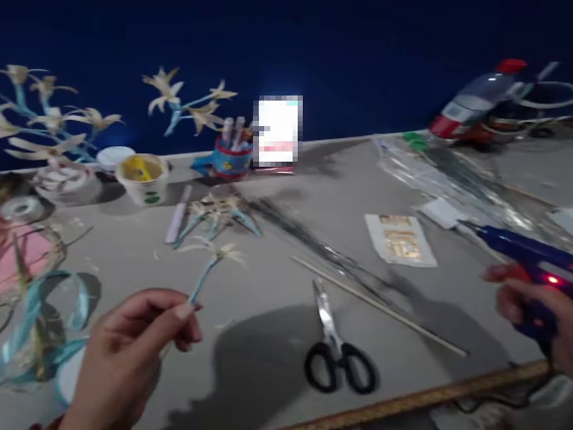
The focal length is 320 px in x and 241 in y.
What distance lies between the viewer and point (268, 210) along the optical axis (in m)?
0.518

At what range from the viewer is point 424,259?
531mm

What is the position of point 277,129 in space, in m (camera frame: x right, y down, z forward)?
(-0.013, -0.191, 0.526)

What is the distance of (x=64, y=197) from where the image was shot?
416 millimetres

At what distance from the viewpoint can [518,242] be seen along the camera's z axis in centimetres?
38.0

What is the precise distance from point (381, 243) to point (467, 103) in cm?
38.2

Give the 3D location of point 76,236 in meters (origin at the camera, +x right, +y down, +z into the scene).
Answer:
(-0.297, 0.045, 0.416)

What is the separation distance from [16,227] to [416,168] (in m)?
0.680

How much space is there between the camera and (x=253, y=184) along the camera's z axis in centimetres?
54.7

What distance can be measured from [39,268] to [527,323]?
1.765ft

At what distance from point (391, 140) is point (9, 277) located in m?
0.719

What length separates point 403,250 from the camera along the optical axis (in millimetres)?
530

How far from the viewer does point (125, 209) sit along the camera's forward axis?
46.3cm

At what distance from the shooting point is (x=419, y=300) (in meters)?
0.492

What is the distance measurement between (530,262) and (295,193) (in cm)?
29.2

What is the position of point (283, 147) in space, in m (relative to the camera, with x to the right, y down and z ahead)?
(-0.004, -0.152, 0.534)

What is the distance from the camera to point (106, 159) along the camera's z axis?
0.449 meters
